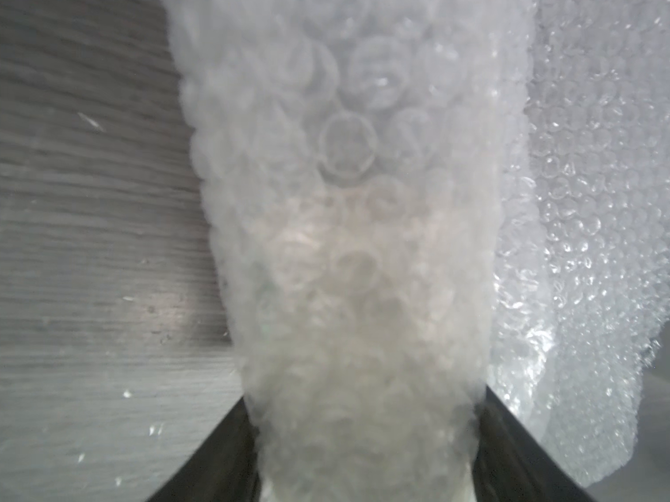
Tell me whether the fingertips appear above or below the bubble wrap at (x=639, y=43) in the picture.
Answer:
below
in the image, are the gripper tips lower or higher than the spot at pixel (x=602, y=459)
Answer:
higher
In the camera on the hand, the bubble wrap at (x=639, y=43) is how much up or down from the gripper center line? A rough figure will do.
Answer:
up 10 cm
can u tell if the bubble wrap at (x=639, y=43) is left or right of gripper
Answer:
right
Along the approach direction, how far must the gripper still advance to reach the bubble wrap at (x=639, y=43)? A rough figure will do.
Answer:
approx. 7 cm
